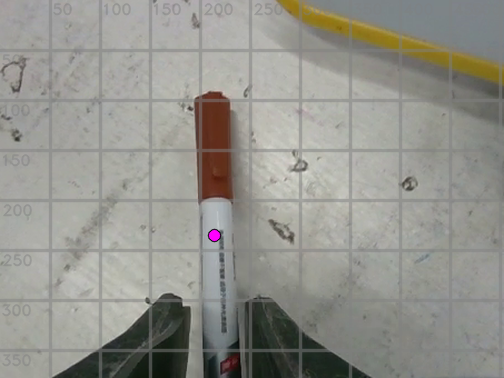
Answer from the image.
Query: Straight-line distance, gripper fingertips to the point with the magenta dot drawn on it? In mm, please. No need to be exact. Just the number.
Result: 22
